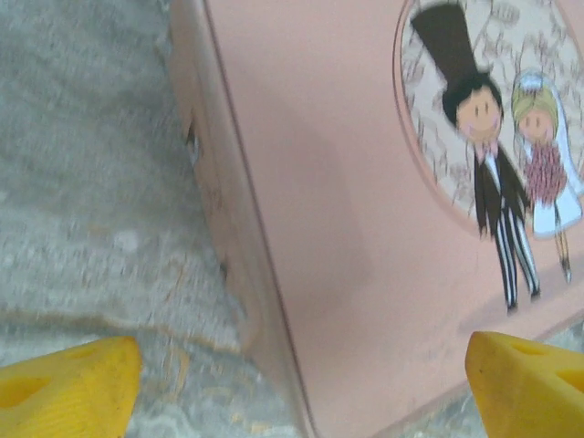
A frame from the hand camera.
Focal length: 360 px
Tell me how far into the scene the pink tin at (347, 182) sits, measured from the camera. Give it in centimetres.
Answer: about 11.5 cm
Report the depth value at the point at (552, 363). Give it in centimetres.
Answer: about 7.1 cm
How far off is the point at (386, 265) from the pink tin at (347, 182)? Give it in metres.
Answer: about 0.031 m
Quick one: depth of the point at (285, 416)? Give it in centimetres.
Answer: about 19.1 cm
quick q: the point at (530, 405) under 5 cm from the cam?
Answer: nope
